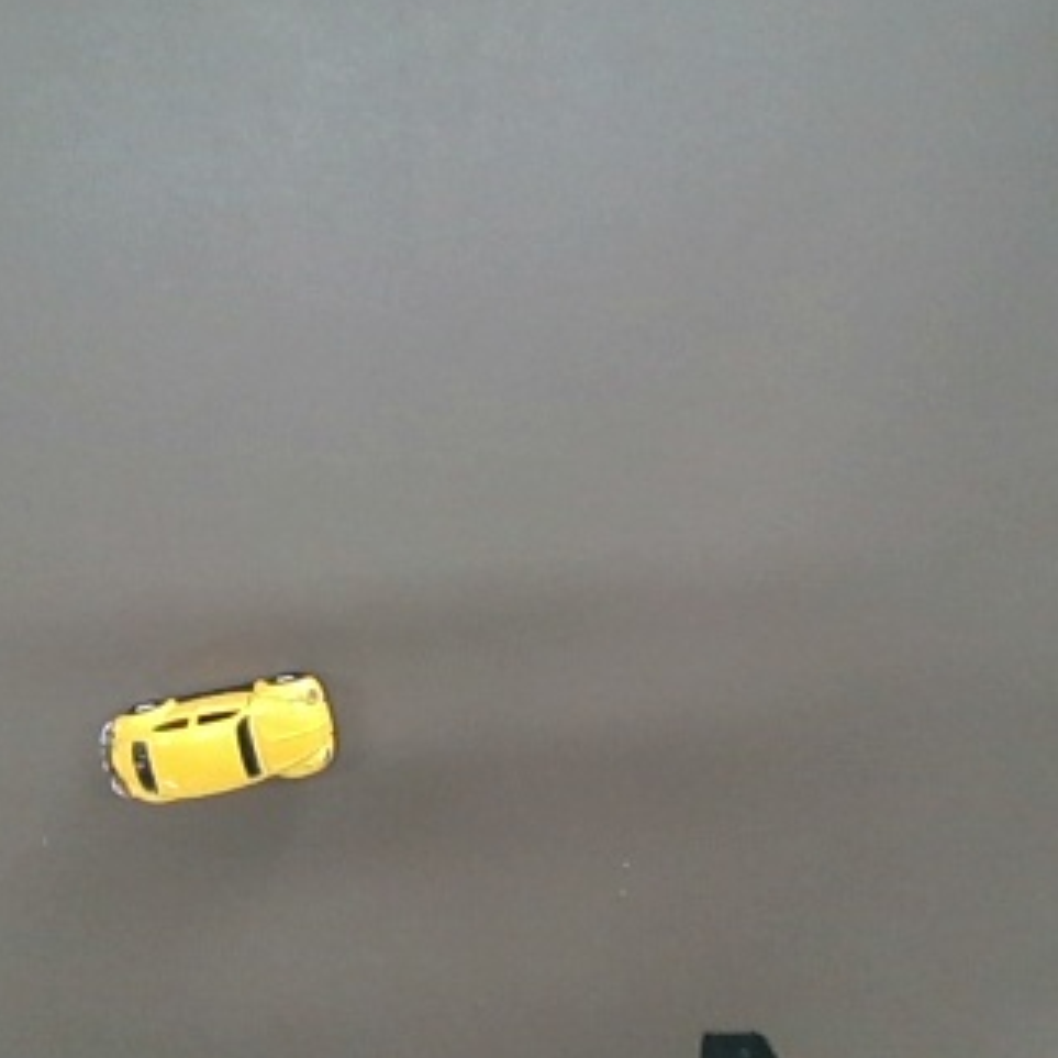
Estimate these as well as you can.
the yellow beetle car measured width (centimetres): 4.5
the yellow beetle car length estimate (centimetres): 11.1
